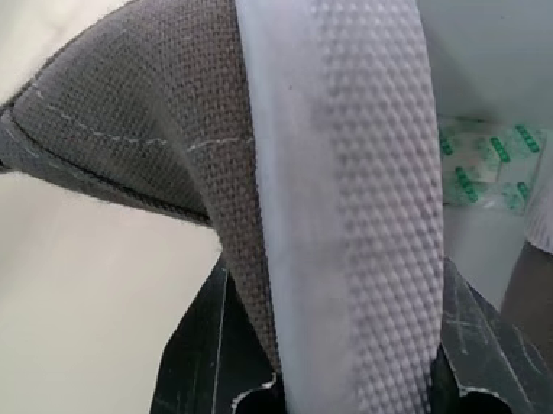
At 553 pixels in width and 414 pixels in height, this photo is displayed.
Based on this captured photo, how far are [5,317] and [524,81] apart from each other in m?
0.255

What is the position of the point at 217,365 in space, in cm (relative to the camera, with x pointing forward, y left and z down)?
(6.4, 0.7, 1.8)

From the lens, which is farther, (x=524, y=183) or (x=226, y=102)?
(x=524, y=183)

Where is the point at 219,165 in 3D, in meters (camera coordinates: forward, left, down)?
(0.067, 0.007, -0.005)

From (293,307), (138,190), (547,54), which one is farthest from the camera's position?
(547,54)

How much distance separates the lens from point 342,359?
0.059m

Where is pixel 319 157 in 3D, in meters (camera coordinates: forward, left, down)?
(0.061, -0.005, -0.005)

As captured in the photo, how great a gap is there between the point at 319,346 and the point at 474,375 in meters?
0.018

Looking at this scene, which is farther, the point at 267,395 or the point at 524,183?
the point at 524,183

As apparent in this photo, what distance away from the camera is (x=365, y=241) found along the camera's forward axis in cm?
6.1

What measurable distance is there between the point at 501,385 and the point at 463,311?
0.47 inches

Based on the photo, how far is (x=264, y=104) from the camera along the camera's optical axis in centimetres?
6.1

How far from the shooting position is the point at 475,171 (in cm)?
21.8

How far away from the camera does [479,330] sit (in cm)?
6.7

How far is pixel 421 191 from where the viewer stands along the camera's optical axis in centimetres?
6.4

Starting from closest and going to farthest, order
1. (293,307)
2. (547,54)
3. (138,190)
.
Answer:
(293,307), (138,190), (547,54)

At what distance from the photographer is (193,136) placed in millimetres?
68

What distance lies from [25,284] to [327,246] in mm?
265

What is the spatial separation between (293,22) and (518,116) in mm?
175

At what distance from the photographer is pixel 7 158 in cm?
8.9

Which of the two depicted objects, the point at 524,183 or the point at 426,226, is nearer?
the point at 426,226

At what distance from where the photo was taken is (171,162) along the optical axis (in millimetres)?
76
